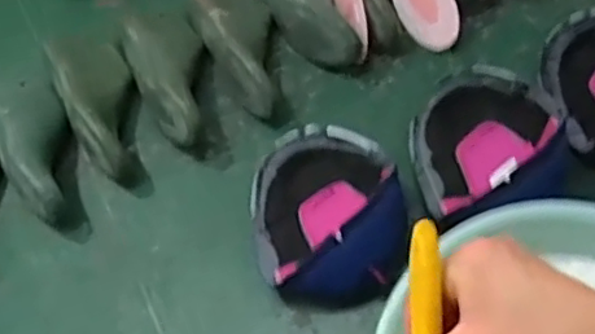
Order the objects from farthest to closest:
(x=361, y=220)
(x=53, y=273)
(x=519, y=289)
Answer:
1. (x=53, y=273)
2. (x=361, y=220)
3. (x=519, y=289)

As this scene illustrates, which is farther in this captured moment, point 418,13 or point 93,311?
point 418,13

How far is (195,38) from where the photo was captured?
3.012 ft

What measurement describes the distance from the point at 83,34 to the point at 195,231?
296 millimetres

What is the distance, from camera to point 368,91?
0.88 metres

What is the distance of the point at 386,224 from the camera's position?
746mm

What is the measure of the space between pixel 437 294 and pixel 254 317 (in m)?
0.44

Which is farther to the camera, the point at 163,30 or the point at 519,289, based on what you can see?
the point at 163,30

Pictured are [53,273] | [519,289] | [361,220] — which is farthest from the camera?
[53,273]

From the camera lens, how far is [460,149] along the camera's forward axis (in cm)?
82.9

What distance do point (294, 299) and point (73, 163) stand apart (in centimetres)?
29.4

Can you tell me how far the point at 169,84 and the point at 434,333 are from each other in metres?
0.54

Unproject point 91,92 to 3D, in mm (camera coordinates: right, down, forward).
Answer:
(-226, -83, 887)

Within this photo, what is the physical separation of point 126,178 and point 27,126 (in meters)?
0.12

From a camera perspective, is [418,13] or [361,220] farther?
[418,13]

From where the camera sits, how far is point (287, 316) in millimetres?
780

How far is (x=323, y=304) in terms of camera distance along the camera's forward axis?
0.77 metres

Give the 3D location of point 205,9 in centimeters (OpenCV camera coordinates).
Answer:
(-10.6, -18.2, 91.3)

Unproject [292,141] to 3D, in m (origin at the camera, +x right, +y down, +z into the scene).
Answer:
(-0.005, -0.027, 0.845)

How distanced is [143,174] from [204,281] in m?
0.14

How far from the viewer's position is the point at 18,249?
0.85 meters

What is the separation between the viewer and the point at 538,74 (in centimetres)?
86.3

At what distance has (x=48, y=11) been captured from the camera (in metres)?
1.00
